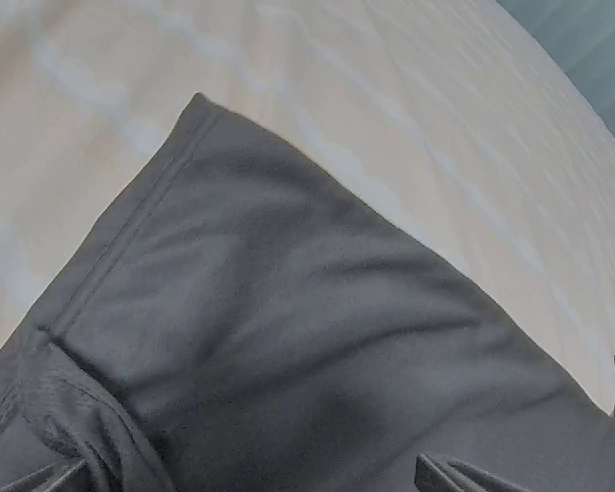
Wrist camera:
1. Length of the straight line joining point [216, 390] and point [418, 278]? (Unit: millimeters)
~109mm
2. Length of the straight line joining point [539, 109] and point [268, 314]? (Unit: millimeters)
~525mm
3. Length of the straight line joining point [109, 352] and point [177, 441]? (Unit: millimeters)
~36mm
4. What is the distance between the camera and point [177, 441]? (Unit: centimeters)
~9.1cm
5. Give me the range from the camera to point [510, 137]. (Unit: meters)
~0.327m
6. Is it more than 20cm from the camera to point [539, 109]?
Yes
